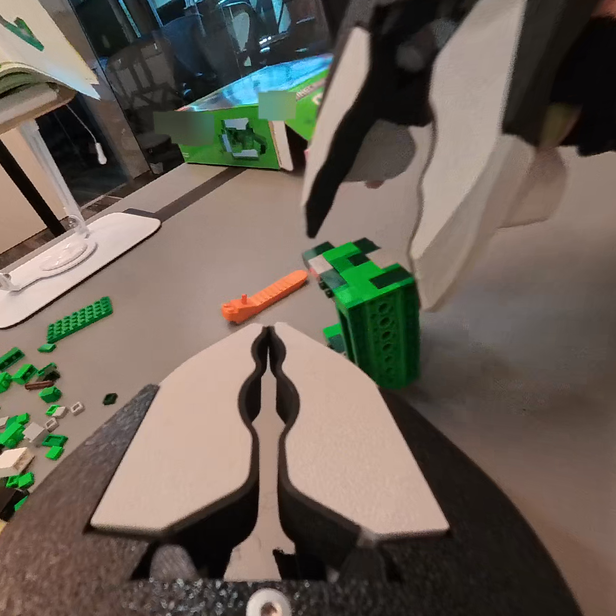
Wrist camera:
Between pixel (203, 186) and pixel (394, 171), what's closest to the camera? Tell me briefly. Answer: Pixel (394, 171) sits closer.
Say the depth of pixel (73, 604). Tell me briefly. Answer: That's 1.8 inches.
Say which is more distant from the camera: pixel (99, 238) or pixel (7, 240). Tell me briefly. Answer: Probably pixel (7, 240).
